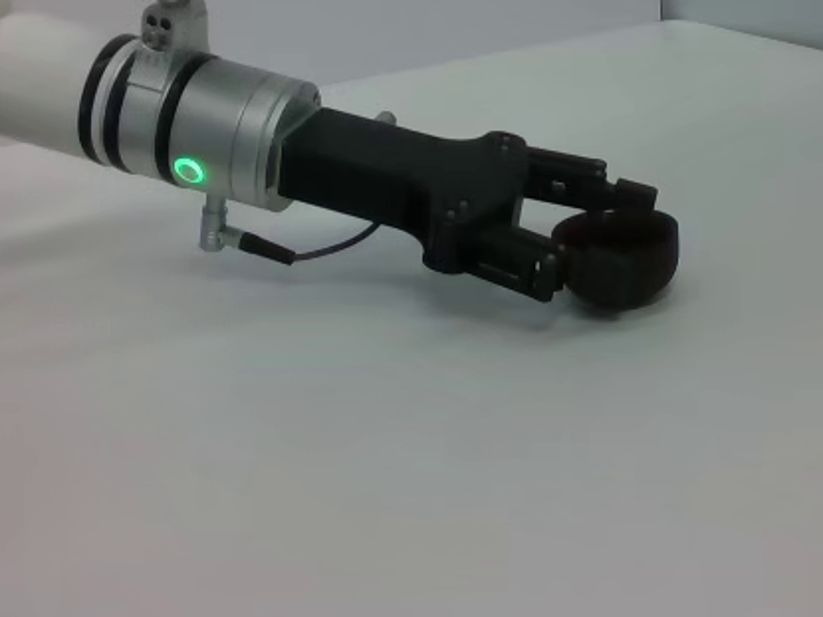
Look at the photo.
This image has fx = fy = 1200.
**Question:** Judging by the image, how wide do you think the teacup is (centimeters)? Format: JSON
**Answer:** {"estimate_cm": 4.5}

